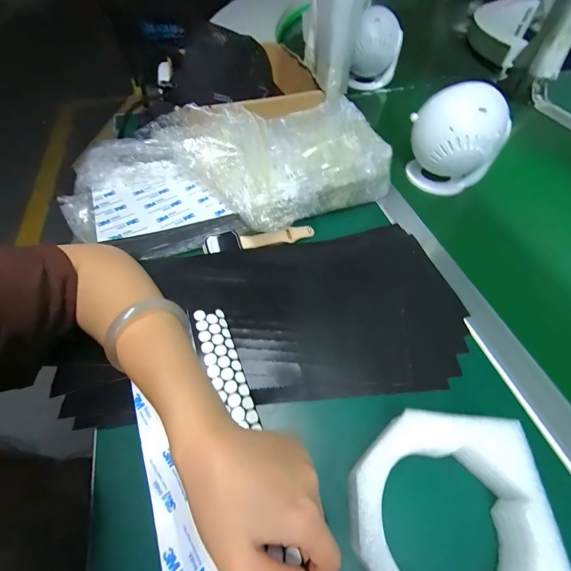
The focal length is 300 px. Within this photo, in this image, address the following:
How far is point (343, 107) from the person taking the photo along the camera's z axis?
1.291 feet

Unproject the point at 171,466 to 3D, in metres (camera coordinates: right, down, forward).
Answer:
(-0.085, 0.135, 0.221)

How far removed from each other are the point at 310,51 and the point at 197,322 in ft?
1.606

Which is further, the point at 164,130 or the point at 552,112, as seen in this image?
the point at 552,112

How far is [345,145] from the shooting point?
0.361 metres

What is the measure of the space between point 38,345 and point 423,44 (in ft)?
6.456

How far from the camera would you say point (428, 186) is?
443 mm

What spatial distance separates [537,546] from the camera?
0.565ft

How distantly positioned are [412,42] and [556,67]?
46.40 inches

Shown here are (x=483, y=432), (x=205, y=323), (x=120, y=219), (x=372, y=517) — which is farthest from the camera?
(x=120, y=219)

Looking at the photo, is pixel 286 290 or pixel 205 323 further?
pixel 286 290

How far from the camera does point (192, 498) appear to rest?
0.519 ft

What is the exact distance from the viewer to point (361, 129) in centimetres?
37.7

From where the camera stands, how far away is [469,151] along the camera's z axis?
36.2 cm

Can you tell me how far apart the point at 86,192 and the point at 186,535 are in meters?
0.340

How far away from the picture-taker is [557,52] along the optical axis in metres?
0.551

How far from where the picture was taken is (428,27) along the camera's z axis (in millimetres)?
1414

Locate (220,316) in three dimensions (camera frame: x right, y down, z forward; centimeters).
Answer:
(-6.0, 2.8, 27.2)

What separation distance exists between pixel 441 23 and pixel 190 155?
175.1 cm

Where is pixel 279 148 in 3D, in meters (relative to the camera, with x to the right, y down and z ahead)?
(-0.007, -0.170, 0.367)

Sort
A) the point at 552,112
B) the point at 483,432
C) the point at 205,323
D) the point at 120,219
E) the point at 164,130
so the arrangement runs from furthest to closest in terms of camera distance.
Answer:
the point at 552,112
the point at 164,130
the point at 120,219
the point at 205,323
the point at 483,432

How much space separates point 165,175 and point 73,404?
10.22 inches

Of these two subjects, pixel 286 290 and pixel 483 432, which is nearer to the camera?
pixel 483 432
